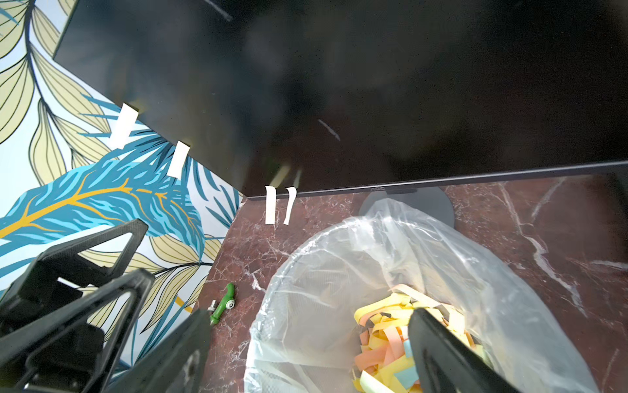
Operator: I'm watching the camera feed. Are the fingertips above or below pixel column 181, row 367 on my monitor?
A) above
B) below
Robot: A
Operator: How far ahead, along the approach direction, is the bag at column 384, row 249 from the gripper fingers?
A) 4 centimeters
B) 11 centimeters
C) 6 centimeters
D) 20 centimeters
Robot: B
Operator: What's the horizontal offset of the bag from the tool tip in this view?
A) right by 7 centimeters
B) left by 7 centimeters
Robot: A
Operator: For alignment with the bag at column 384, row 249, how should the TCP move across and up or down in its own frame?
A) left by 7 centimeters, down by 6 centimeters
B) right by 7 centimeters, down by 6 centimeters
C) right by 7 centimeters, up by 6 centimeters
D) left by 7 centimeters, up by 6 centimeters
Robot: B
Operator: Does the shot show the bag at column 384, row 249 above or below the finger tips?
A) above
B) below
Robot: A
